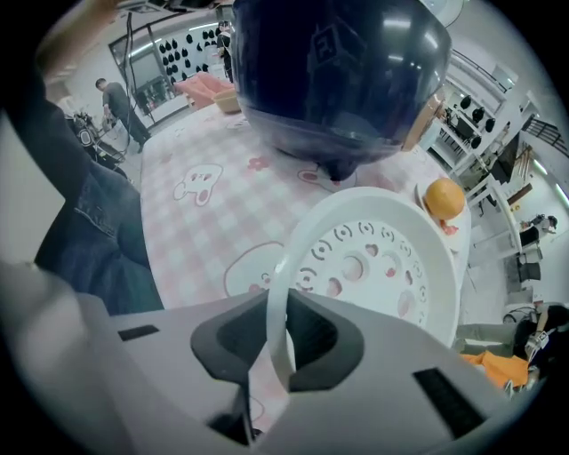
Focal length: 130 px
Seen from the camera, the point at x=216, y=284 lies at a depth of 132 mm.
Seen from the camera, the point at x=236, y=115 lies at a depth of 286 mm.
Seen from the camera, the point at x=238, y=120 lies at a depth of 271 mm.
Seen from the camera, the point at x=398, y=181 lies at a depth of 193 mm.
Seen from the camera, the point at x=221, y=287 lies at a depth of 131 mm.
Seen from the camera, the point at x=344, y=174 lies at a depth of 173 mm.
